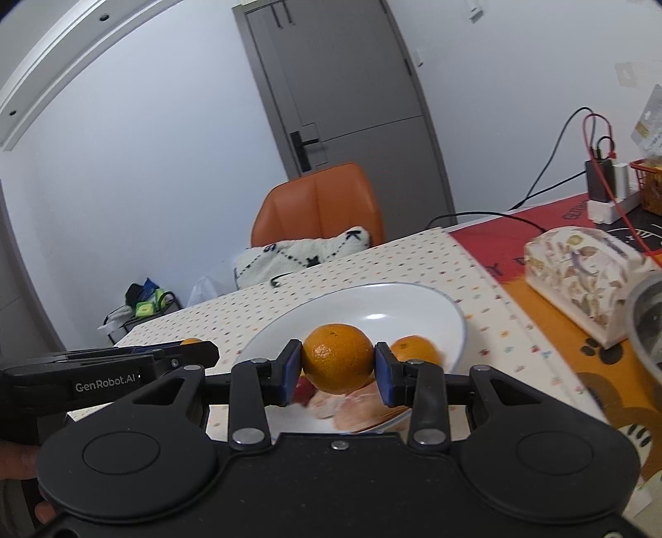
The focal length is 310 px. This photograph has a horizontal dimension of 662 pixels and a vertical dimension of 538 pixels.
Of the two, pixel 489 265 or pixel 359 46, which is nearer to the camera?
pixel 489 265

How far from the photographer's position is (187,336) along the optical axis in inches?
18.44

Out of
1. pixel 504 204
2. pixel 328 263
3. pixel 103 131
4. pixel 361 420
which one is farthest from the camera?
pixel 103 131

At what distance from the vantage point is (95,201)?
5.511 ft

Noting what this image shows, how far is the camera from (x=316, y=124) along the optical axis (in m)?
1.569

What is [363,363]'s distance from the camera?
123 millimetres

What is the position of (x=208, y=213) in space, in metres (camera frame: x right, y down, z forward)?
(-0.734, -0.334, 1.739)

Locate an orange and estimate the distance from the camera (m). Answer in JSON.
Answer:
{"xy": [338, 358], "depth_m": 0.121}

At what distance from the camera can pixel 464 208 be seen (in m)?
1.551

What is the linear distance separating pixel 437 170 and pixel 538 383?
1.686 metres

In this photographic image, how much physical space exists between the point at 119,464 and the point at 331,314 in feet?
0.962

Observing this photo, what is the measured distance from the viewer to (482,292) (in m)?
0.298

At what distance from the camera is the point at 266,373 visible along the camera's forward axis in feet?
0.321

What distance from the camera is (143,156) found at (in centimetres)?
160.3

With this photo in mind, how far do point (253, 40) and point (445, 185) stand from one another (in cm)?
142.0

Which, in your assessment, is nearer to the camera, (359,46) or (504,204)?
(504,204)

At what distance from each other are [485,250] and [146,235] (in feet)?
6.548

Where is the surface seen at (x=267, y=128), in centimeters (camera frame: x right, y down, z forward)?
(-35.8, -78.8, 158.4)
